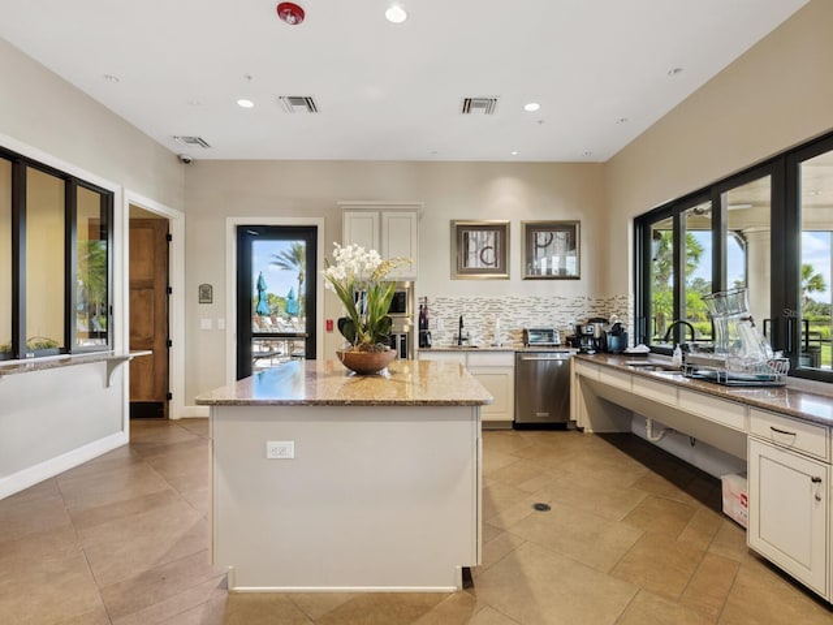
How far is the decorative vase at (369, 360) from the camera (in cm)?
238.1
